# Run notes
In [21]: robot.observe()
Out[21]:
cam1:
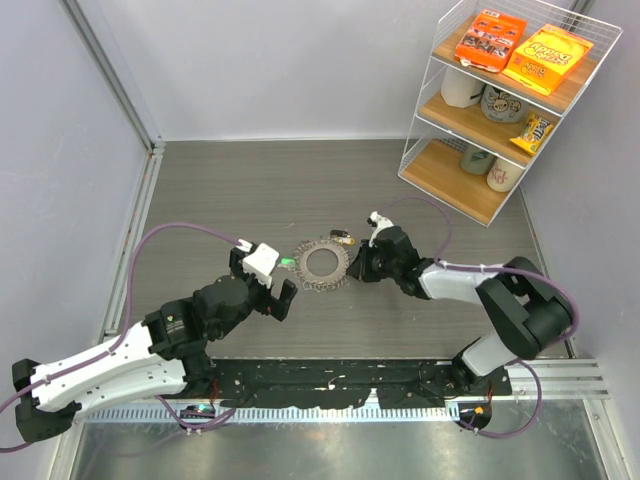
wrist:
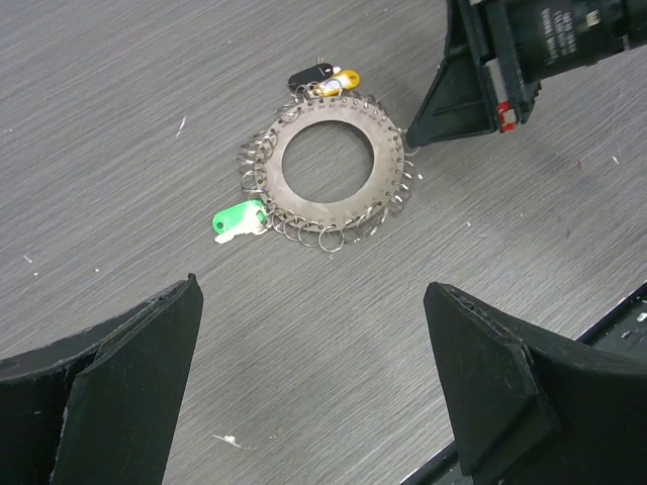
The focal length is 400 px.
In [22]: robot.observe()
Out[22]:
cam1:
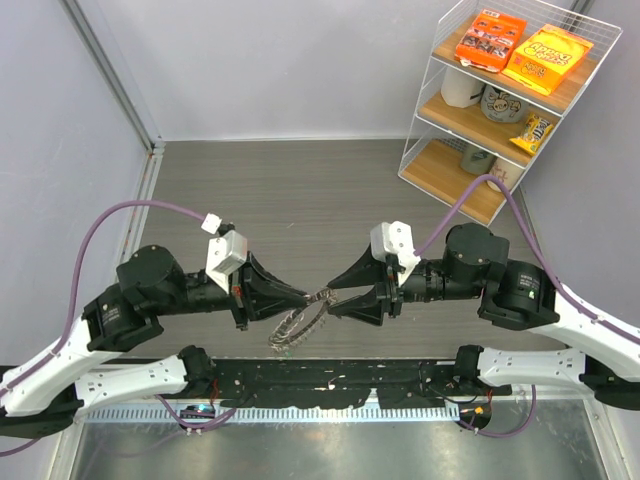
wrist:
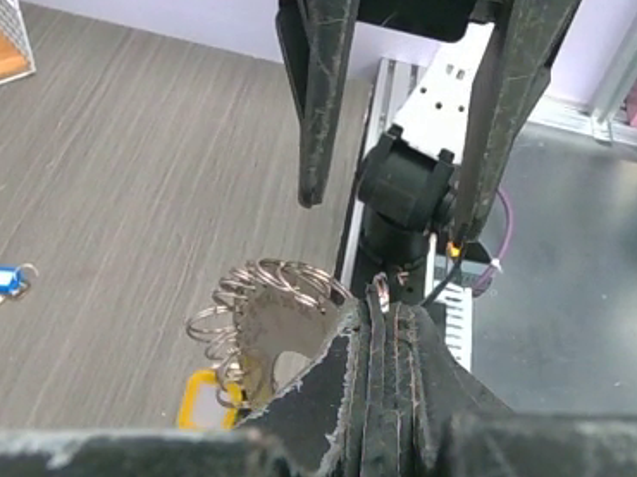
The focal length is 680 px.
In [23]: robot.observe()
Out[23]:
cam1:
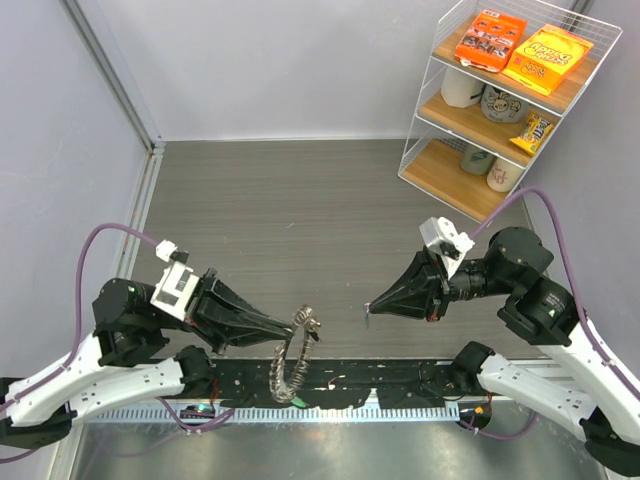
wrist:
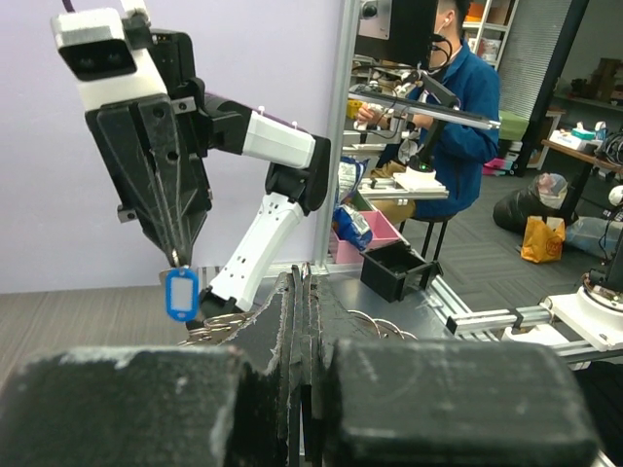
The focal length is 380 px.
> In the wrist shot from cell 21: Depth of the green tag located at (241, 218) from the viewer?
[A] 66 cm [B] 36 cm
B
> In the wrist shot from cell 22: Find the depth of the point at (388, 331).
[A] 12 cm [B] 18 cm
A
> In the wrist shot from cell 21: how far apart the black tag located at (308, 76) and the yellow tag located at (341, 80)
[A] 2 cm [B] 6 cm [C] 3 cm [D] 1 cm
C
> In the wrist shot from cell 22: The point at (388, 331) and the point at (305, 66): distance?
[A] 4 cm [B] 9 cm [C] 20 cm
B
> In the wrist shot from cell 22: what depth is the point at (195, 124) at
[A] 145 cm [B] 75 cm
B
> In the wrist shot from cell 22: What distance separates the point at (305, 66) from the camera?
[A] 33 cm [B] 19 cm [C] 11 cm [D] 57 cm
B
